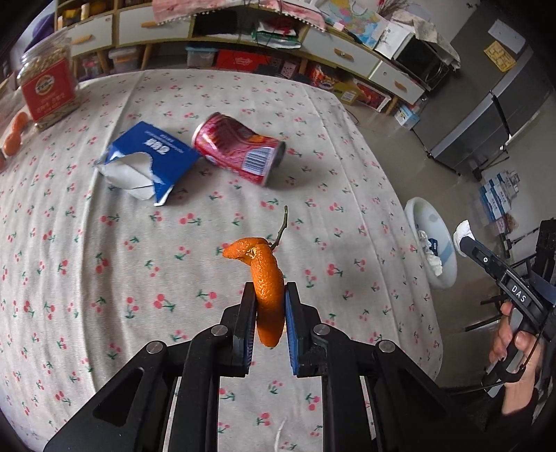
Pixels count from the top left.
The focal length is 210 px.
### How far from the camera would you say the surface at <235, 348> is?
Looks like 2.6 inches.

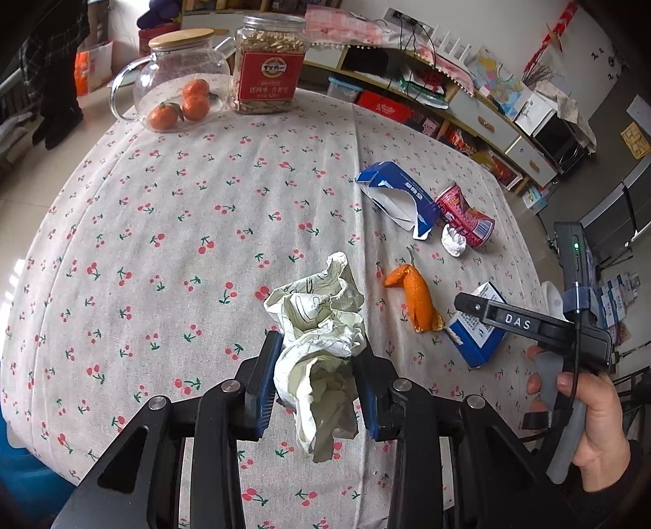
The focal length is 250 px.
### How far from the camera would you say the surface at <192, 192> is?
Looks like 8.1 inches.

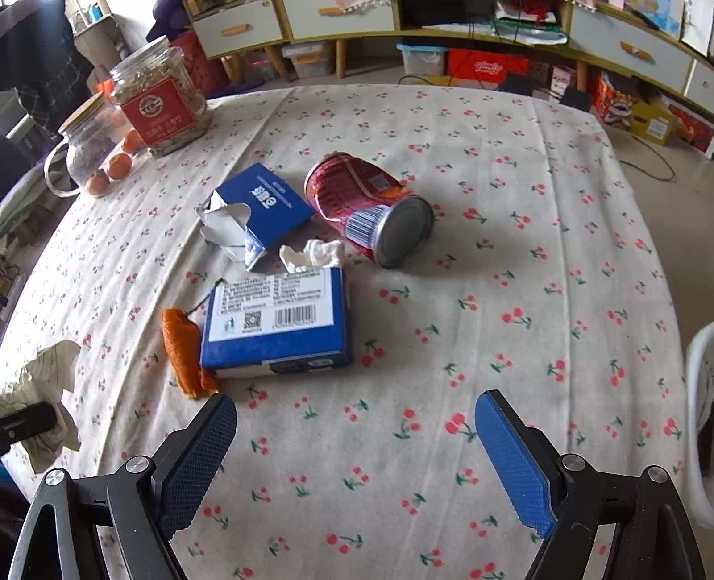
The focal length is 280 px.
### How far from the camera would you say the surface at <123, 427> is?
Looks like 7.1 inches.

